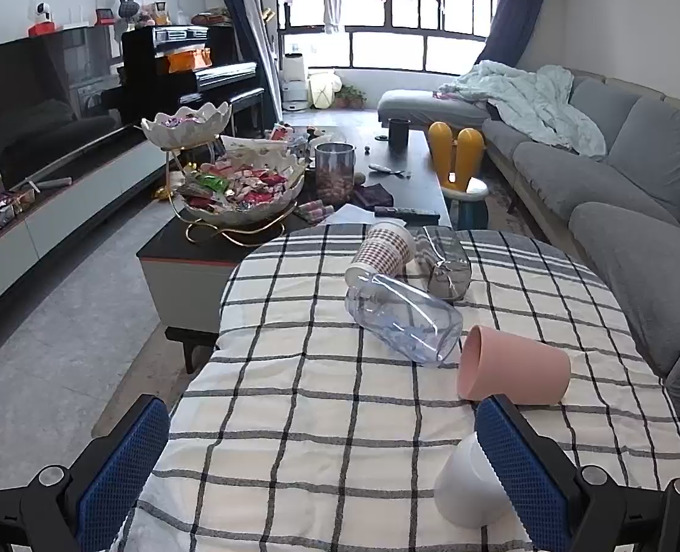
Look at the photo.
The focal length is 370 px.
Input: From this vantage point, how far off is the spot at pixel x=340, y=449?
A. 0.663 m
B. 0.302 m
C. 1.453 m
D. 3.186 m
Output: B.
Input: The spot at pixel x=121, y=148 vs the spot at pixel x=360, y=295: is the first one farther from the camera?
A. Yes
B. No
Output: A.
Input: Find how much deeper the spot at pixel x=317, y=175 is than the spot at pixel x=594, y=433 in this image.
A. 0.603 m
B. 1.231 m
Output: A.
Input: How much distance separates the camera from the spot at pixel x=403, y=525?
A. 0.534 m
B. 0.243 m
C. 0.792 m
D. 0.360 m
Output: B.
Input: So how far away from us is the spot at pixel x=501, y=79 in this picture?
A. 2.249 m
B. 1.207 m
C. 4.193 m
Output: A.
Input: Checking: how far is the spot at pixel x=360, y=295 from the spot at pixel x=403, y=525?
A. 0.113 m
B. 0.237 m
C. 0.501 m
Output: B.
